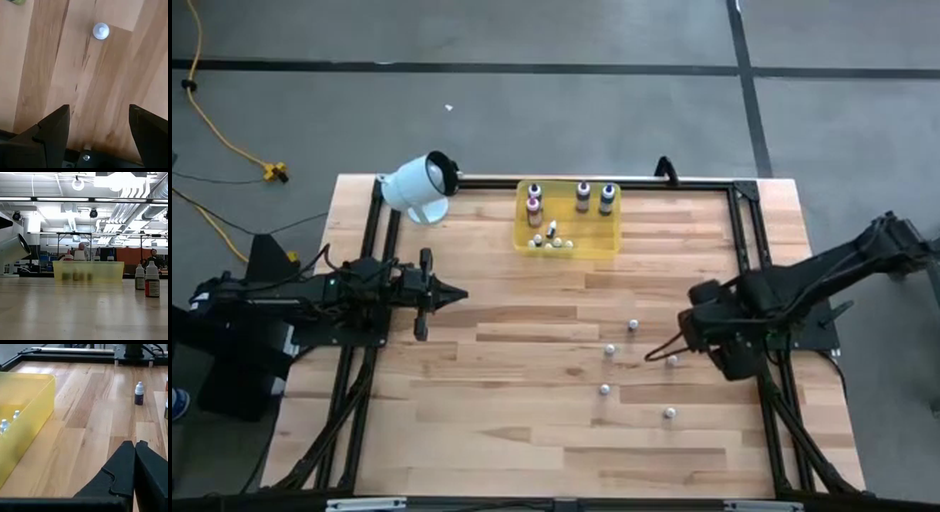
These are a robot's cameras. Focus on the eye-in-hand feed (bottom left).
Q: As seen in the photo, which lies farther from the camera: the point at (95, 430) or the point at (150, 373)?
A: the point at (150, 373)
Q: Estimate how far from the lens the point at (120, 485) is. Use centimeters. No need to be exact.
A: 6 centimeters
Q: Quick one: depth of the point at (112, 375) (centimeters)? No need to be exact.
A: 64 centimeters
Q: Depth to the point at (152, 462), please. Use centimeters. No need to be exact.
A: 8 centimeters
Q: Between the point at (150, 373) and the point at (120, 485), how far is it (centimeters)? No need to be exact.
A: 63 centimeters
